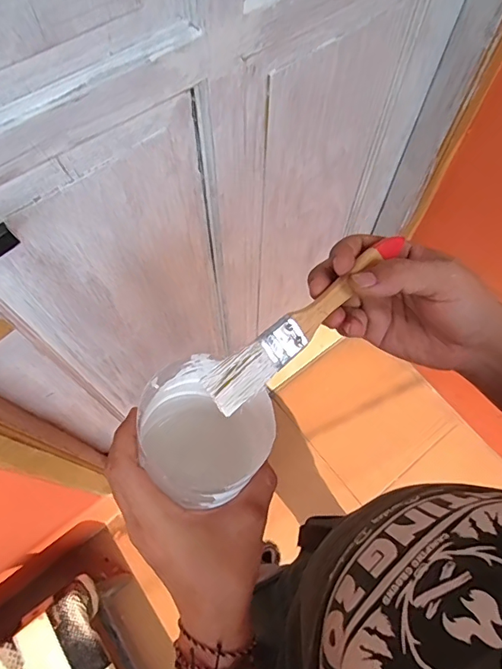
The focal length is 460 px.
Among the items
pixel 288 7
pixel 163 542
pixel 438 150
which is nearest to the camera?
pixel 163 542

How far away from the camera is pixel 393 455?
1.221 meters

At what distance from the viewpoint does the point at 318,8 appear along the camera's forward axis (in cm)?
47.4

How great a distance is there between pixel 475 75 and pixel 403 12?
16.2 centimetres

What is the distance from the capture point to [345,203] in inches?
34.22

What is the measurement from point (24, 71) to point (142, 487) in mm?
312

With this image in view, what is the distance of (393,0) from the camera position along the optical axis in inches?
21.31

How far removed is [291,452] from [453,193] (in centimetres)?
79.5

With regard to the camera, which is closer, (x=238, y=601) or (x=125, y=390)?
(x=238, y=601)

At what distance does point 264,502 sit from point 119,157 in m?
0.350

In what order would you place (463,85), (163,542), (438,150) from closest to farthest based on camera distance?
(163,542) < (463,85) < (438,150)

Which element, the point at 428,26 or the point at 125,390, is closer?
the point at 428,26

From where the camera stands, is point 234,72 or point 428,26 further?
point 428,26

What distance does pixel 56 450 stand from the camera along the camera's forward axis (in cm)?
67.9

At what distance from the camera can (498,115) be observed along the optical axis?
69.0 centimetres

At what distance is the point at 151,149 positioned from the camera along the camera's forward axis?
469 millimetres

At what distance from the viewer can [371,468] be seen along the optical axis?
124.3 cm

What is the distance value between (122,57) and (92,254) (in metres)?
0.215

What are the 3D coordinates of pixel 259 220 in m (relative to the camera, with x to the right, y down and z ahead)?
(0.012, -0.178, 0.714)

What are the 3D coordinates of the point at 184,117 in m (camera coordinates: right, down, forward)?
(-0.069, -0.224, 0.473)

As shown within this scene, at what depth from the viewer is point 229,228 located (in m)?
0.661

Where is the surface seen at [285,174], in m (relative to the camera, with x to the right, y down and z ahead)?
(0.050, -0.233, 0.666)

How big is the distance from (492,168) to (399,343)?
0.628 m
